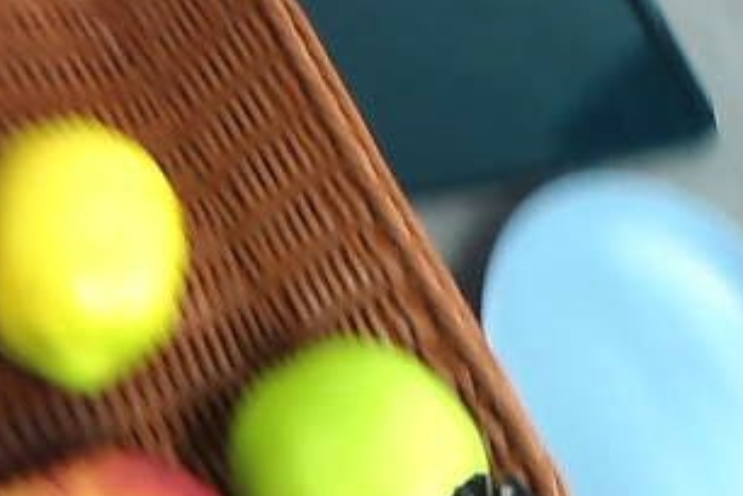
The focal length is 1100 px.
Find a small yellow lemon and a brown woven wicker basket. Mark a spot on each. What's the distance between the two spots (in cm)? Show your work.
Small yellow lemon: at (76, 254), depth: about 28.9 cm
Brown woven wicker basket: at (316, 227), depth: about 36.4 cm
Offset across the image: about 5.2 cm
Depth offset = 36.4 - 28.9 = 7.5 cm
Straight-line distance = sqrt(offset across the image^2 + depth offset^2) = sqrt(5.2^2 + 7.5^2) = 9.1 cm
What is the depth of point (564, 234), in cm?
46.9
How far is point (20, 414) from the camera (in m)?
0.313
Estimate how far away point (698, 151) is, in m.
0.570
